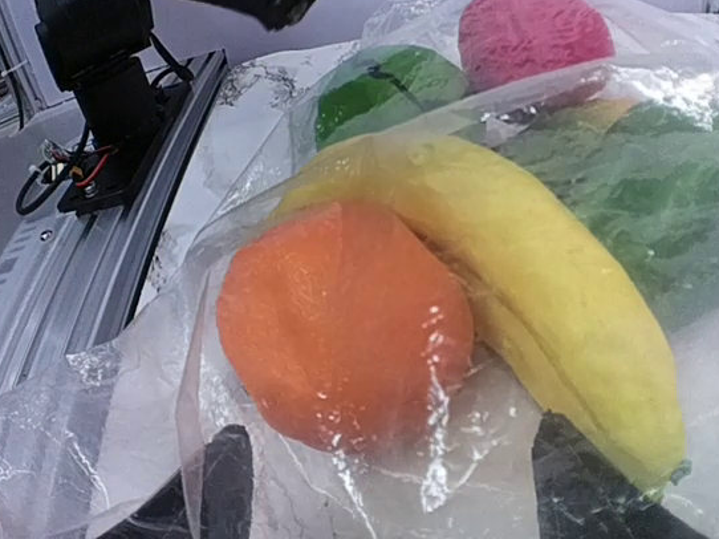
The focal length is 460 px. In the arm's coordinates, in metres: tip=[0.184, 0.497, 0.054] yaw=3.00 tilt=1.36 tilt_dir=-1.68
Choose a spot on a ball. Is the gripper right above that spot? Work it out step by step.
Ball: pixel (342, 320)
Going straight down, the gripper lands at: (403, 492)
Error right in the picture ≈ -0.009 m
Error up in the picture ≈ 0.030 m
Picture right, in the arm's axes = (cos(yaw), sin(yaw)) = (cos(3.00), sin(3.00)) = (-0.990, 0.141)
Picture up, in the arm's axes = (-sin(yaw), cos(yaw)) = (-0.141, -0.990)
Move = error right × picture right + error up × picture up = -0.009 × (-0.990, 0.141) + 0.030 × (-0.141, -0.990) = (0.005, -0.031) m
Target = tip + move = (0.184, 0.497) + (0.005, -0.031) = (0.189, 0.466) m
Distance to move = √(0.005² + (-0.031)²) = 0.031 m
Lined up (within 0.02 m)? 0.031 ≥ 0.02, so no
